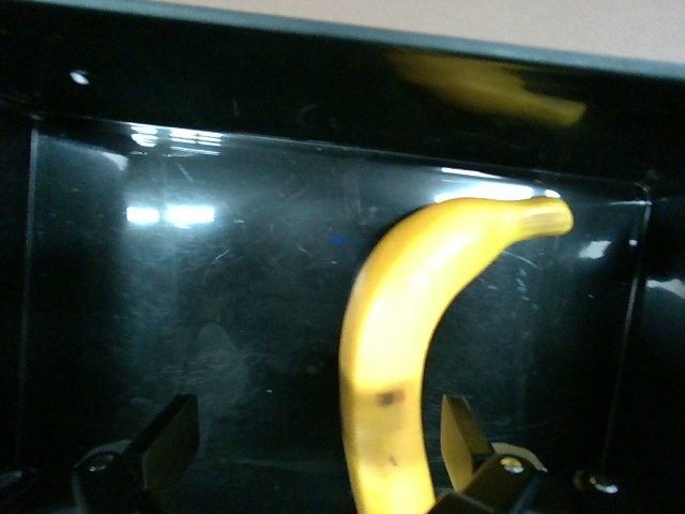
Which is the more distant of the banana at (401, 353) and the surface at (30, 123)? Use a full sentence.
Comparing how far the banana at (401, 353) and the surface at (30, 123) are from the camera, the farther is the surface at (30, 123).
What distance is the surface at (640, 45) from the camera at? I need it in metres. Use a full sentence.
The surface at (640, 45) lies at roughly 0.193 m from the camera.
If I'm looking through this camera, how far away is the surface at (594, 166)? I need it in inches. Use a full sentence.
The depth of the surface at (594, 166) is 7.2 in.
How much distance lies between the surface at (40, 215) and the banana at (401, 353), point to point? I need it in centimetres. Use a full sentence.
The estimated distance from the banana at (401, 353) to the surface at (40, 215) is 18.5 cm.
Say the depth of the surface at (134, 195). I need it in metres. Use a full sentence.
The surface at (134, 195) is at a depth of 0.200 m.
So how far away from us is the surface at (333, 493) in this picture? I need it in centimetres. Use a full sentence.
Along the camera's viewing axis, the surface at (333, 493) is 21.1 cm out.
